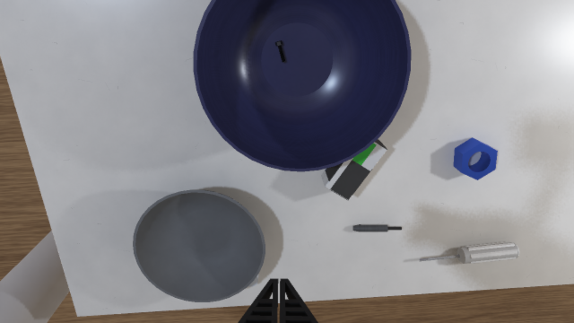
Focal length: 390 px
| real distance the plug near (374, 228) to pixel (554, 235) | 234mm |
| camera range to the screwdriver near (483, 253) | 474mm |
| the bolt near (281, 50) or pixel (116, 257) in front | the bolt near (281, 50) |
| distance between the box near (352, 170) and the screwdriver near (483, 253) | 207mm |
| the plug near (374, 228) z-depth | 467mm |
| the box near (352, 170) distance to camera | 413mm |
